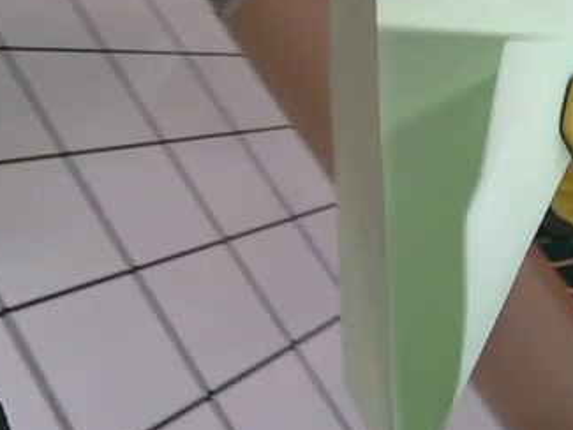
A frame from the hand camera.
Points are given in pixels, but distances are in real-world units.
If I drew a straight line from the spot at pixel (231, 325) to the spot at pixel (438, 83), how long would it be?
Just about 40.5 cm.
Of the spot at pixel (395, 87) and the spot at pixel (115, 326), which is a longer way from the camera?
The spot at pixel (115, 326) is further.
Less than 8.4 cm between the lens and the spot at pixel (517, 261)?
No.
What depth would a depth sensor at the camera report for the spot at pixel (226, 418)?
That's 47.0 cm.
